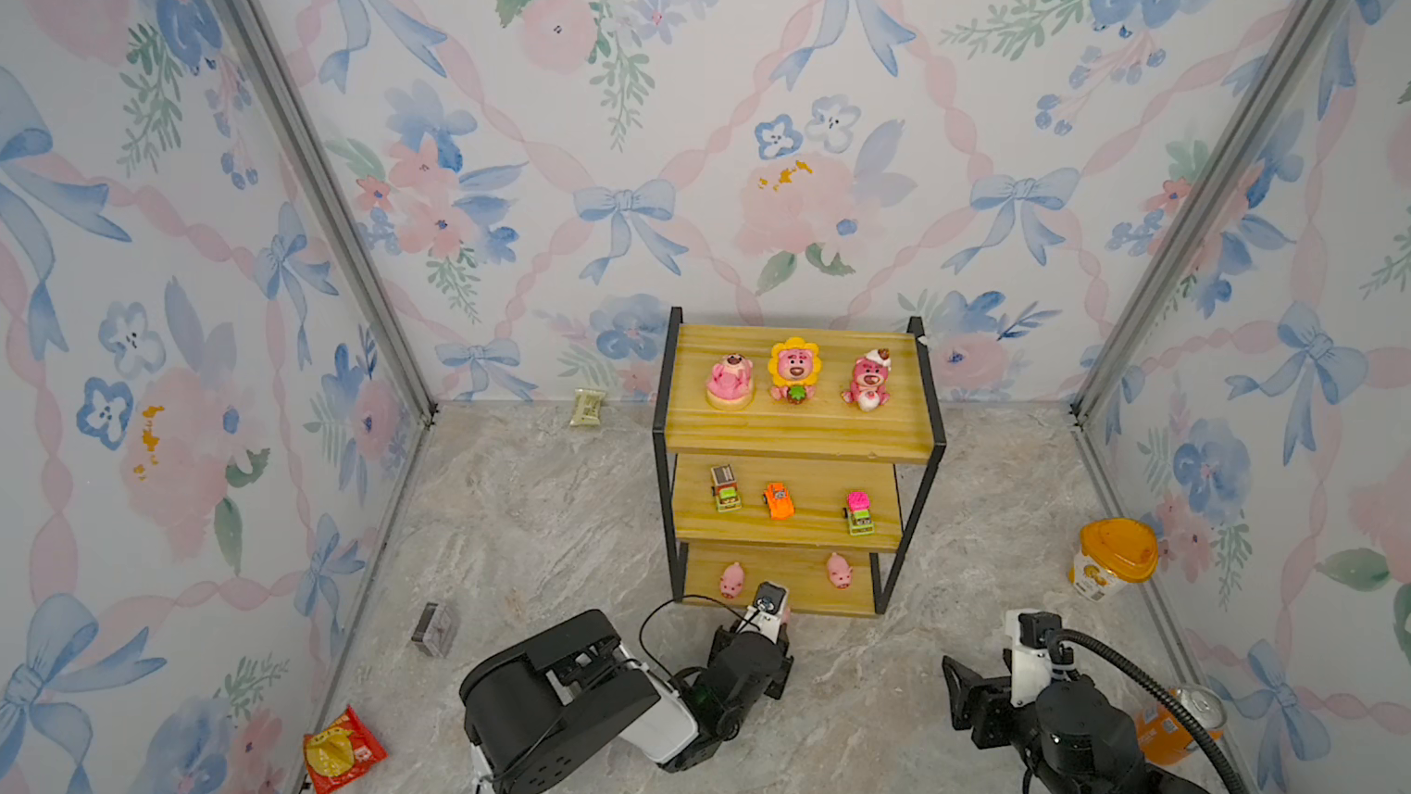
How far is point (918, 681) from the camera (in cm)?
91.6
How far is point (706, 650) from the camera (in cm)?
94.3
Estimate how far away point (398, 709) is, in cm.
89.3
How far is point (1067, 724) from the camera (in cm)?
56.1
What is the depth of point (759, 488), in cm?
88.1
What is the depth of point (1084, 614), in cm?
97.4
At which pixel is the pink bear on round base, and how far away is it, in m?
(732, 384), 0.728 m
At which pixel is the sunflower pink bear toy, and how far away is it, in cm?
(794, 364), 72.1 cm
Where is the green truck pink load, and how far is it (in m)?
(859, 510), 0.837 m
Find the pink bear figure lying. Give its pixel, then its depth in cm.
(868, 381), 71.6 cm
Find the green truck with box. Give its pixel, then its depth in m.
(723, 479), 0.855 m
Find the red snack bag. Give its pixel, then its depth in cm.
(345, 749), 82.2 cm
